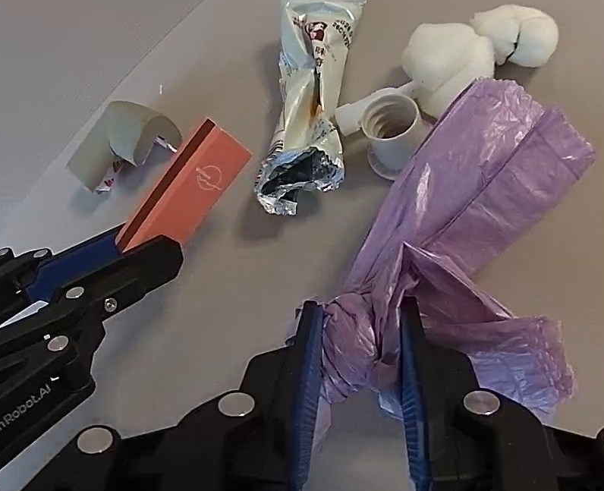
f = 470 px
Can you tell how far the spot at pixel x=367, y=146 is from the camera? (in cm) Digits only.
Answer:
20.3
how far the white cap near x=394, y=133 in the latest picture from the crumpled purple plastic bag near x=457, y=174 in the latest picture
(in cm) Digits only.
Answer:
7.5
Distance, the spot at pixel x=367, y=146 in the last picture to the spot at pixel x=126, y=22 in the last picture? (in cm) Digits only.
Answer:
24.5
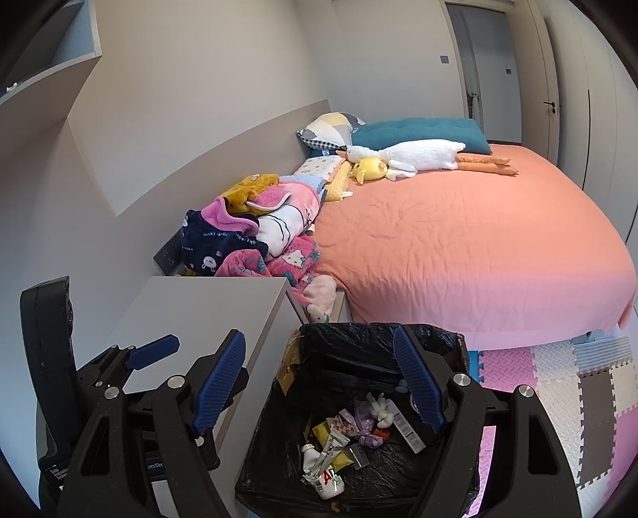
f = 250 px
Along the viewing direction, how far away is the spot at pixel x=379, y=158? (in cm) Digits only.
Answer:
133.1
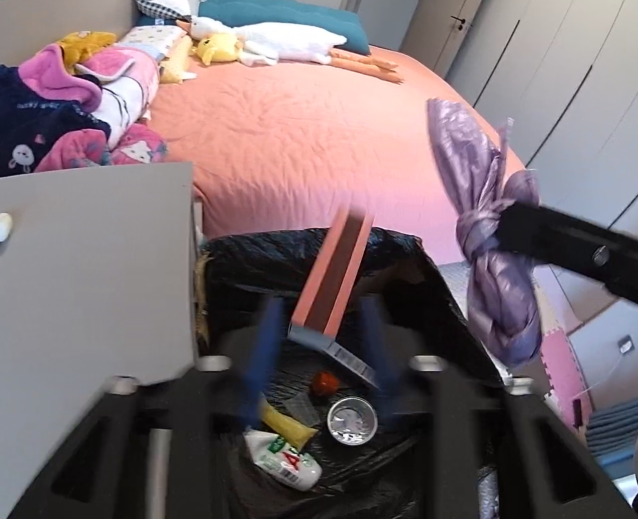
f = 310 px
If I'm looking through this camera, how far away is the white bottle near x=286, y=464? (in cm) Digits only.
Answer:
38.3
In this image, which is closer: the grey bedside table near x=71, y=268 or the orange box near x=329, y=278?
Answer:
orange box
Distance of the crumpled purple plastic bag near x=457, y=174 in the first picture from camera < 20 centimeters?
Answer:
yes
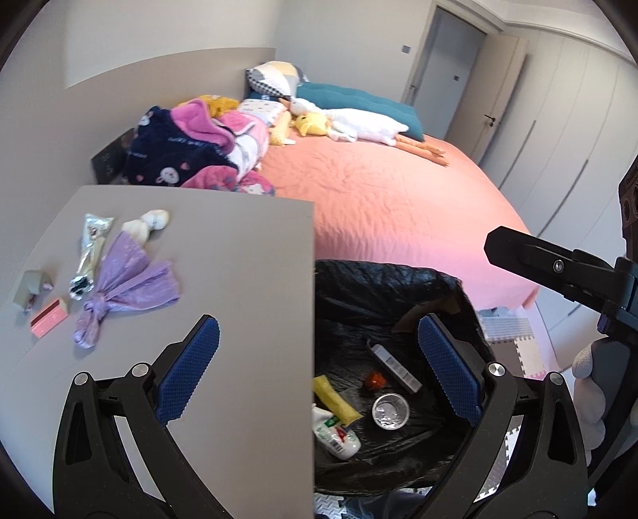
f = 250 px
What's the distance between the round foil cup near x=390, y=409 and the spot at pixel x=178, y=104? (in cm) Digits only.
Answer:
108.6
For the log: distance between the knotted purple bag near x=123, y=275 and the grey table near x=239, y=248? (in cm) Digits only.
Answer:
15.1
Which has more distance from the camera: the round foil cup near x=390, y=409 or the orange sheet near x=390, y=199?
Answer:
orange sheet
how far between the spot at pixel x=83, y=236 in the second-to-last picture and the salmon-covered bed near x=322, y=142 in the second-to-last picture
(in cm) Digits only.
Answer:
79.2
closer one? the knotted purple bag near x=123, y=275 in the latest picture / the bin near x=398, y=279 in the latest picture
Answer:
knotted purple bag
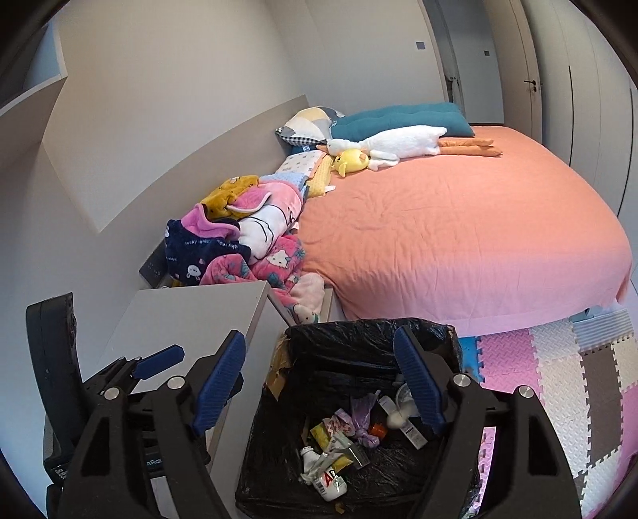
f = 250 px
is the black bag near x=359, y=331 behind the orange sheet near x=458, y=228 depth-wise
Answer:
no
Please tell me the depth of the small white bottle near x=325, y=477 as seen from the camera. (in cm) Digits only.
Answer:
36.2
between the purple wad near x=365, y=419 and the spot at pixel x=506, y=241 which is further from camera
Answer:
spot at pixel x=506, y=241
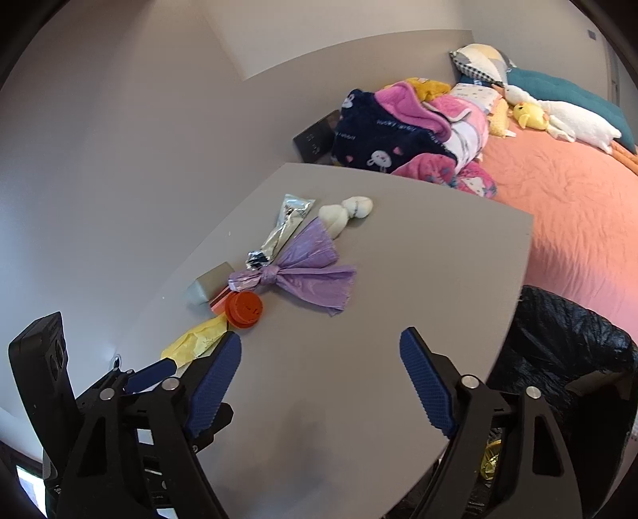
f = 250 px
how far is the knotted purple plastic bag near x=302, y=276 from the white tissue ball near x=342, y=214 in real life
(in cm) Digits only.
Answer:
9.3
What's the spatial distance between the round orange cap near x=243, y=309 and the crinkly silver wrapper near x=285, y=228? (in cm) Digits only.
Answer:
13.5
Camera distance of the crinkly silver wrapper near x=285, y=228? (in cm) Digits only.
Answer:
33.6
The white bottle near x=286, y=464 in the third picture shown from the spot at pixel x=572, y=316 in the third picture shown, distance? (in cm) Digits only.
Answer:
191.7
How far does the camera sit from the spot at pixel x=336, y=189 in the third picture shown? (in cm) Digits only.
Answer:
82.3
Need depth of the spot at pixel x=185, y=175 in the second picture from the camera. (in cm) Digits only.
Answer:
74.2
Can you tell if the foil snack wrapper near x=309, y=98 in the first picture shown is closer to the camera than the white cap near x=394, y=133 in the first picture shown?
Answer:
no
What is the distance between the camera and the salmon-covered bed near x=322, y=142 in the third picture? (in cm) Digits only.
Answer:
90.4
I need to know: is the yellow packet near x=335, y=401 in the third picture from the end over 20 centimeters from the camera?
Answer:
yes
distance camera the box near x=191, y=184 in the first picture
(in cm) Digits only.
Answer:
17.7
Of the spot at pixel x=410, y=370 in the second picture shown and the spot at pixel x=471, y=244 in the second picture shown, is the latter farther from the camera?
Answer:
yes
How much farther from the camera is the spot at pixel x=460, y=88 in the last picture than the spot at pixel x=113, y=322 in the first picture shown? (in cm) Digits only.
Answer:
69.3
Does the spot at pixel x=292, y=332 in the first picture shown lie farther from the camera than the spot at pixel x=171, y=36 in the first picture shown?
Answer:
no
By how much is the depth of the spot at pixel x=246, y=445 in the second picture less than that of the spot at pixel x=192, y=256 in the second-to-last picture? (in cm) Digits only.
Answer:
32.9
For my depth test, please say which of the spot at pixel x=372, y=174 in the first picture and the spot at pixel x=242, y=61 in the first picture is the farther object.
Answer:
spot at pixel x=242, y=61 in the first picture
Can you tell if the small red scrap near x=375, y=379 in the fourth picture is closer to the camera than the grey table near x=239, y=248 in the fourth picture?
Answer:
no
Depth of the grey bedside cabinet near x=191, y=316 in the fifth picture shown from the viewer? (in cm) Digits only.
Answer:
43.2
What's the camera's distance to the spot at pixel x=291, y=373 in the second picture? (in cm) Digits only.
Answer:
44.3
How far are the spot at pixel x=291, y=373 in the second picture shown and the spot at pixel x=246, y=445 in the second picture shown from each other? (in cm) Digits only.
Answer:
17.3
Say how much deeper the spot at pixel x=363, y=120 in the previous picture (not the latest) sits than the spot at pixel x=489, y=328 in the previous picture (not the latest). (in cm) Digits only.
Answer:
76.0
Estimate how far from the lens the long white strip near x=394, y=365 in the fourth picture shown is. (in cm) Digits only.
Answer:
48.6
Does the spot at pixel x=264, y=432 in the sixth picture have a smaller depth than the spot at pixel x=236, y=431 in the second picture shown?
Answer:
yes
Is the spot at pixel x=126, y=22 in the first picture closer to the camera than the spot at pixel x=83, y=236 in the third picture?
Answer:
no
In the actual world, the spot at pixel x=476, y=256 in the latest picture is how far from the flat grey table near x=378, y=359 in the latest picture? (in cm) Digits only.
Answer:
15.0
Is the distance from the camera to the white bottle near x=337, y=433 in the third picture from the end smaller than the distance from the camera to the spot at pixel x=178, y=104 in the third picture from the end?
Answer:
yes
